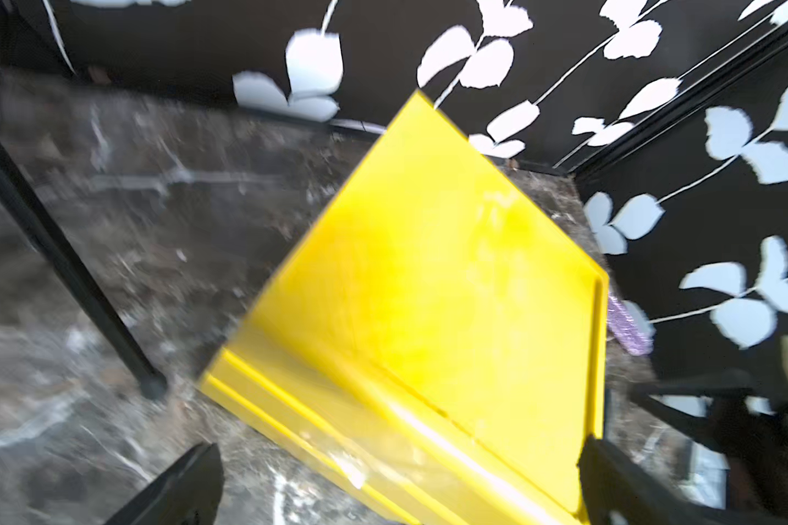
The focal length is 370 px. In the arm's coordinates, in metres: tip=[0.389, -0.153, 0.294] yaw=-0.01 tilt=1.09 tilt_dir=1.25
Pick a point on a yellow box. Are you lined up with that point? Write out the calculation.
Yellow box: at (410, 360)
Spot straight below the gripper: (223, 475)
Offset right in the picture ≈ 0.042 m
Offset up in the picture ≈ 0.041 m
Picture right, in the arm's axes = (cos(yaw), sin(yaw)) = (cos(-0.01), sin(-0.01)) = (1.000, -0.010)
Picture up, in the arm's axes = (-sin(yaw), cos(yaw)) = (0.010, 1.000)
Move = offset right · picture right + offset up · picture up = 0.042 · (1.000, -0.010) + 0.041 · (0.010, 1.000) = (0.042, 0.041) m
Goal = tip + move = (0.389, -0.153) + (0.042, 0.041) = (0.431, -0.112) m
Distance to move = √(0.042² + 0.041²) = 0.059 m
Lined up (within 0.02 m)? 0.059 ≥ 0.02, so no
